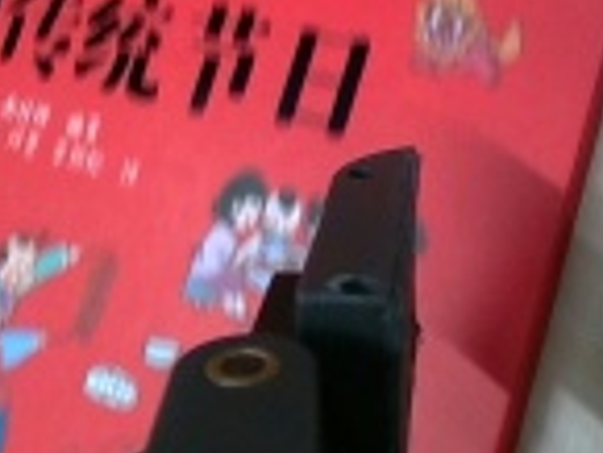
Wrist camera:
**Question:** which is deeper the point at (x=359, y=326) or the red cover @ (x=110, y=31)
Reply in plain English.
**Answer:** Given the point at (x=359, y=326) and the red cover @ (x=110, y=31), the farther one from the lens is the red cover @ (x=110, y=31).

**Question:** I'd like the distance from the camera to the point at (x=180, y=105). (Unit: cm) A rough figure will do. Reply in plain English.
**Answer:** The point at (x=180, y=105) sits 15 cm from the camera.

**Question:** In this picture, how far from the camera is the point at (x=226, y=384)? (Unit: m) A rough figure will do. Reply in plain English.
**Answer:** Measured from the camera, the point at (x=226, y=384) is 0.07 m away.

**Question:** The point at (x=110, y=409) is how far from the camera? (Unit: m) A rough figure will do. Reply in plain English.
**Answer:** The depth of the point at (x=110, y=409) is 0.14 m.

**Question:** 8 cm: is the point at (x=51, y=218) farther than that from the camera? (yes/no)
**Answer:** yes

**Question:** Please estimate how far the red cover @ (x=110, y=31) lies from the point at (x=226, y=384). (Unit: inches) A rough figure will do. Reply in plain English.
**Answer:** The direct distance between the red cover @ (x=110, y=31) and the point at (x=226, y=384) works out to 4 in.

